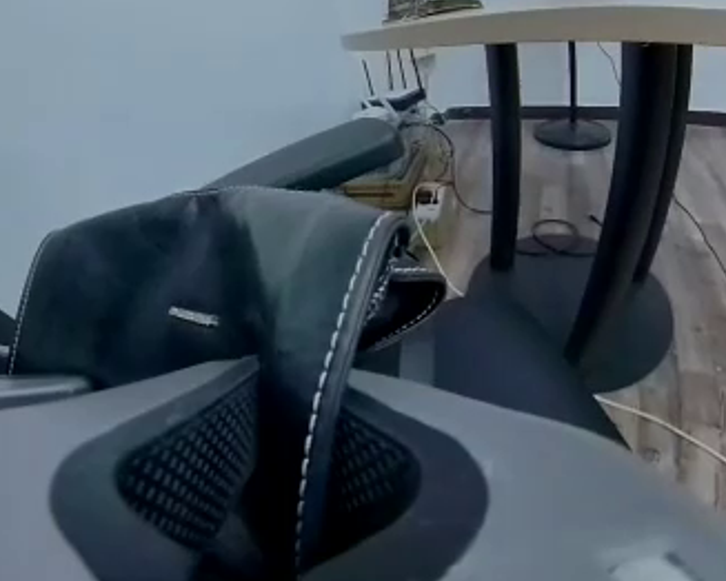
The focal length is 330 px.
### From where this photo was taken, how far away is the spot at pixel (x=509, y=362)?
The camera is 29.9 centimeters from the spot at pixel (x=509, y=362).

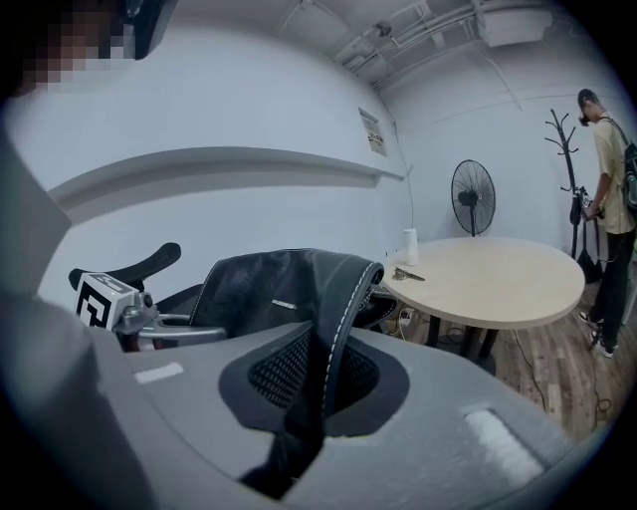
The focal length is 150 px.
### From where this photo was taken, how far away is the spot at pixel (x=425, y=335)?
The camera is 97.6 centimeters from the spot at pixel (x=425, y=335).

